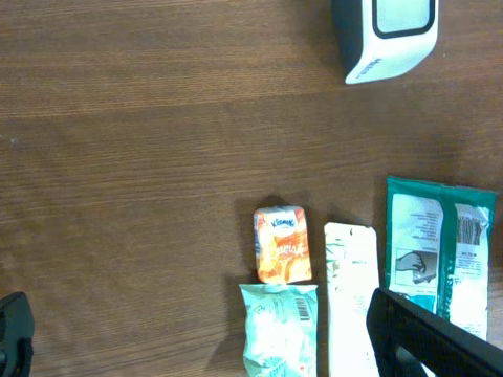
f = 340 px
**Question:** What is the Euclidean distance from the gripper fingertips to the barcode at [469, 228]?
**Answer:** about 43 cm

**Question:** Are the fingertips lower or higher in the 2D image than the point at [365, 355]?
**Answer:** higher

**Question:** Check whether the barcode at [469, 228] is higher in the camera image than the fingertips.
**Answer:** yes

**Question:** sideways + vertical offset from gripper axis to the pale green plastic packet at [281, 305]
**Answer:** right 8 cm, down 19 cm

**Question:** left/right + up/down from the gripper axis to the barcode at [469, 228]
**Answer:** right 31 cm, down 14 cm

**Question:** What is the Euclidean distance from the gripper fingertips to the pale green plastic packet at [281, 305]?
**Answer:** about 28 cm

